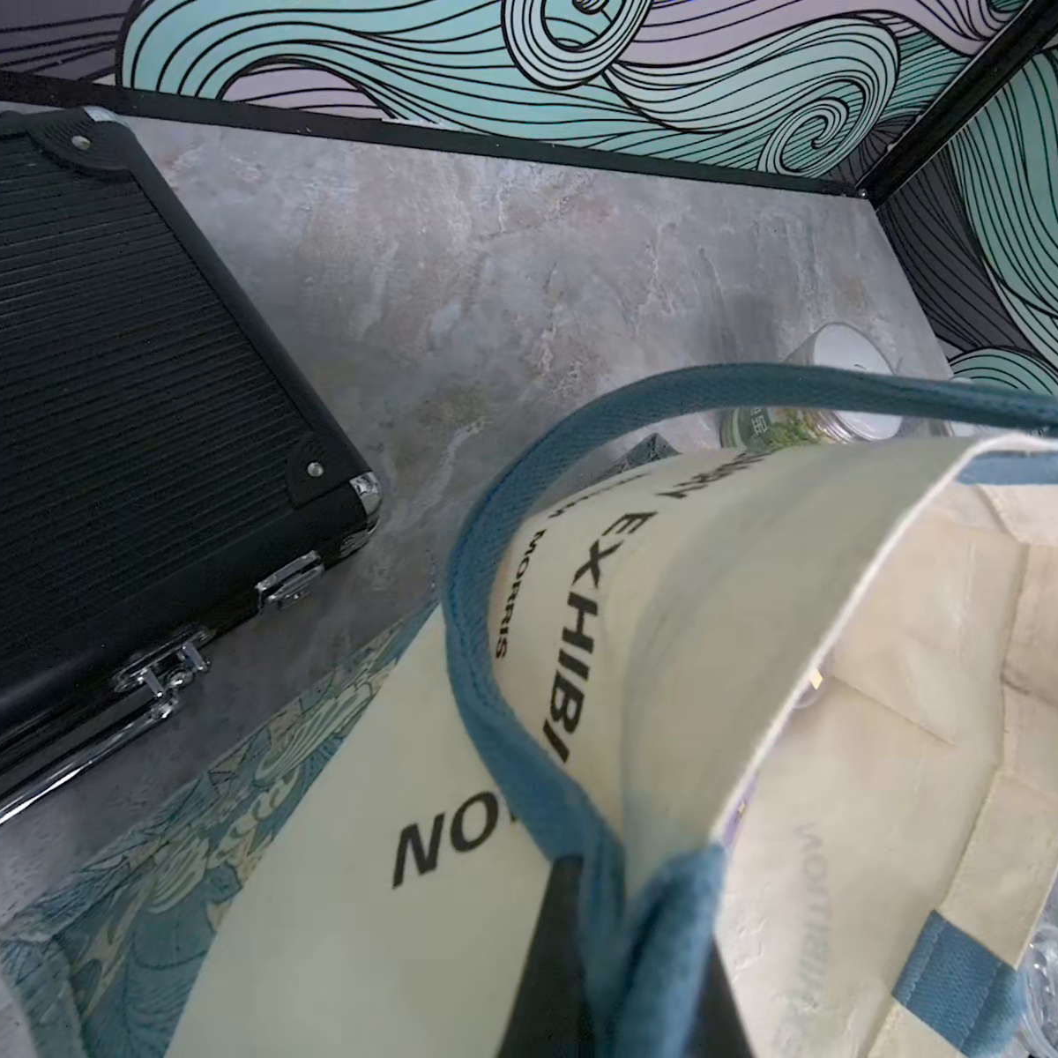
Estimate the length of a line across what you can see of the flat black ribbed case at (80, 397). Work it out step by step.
Actual span ≈ 25.5 cm
Edge pixels: (80, 111), (80, 775)
Span in the image = 775 - 111 = 664 px
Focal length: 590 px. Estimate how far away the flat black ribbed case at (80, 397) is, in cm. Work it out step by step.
Depth = focal length * actual span / span in the image = 590 * 25.5 / 664 = 22.7 cm
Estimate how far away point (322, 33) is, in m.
0.371
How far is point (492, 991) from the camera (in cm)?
10.1
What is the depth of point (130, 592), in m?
0.212
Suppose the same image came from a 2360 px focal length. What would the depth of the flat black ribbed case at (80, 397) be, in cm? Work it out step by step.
Depth = focal length * actual span / span in the image = 2360 * 25.5 / 664 = 90.6 cm
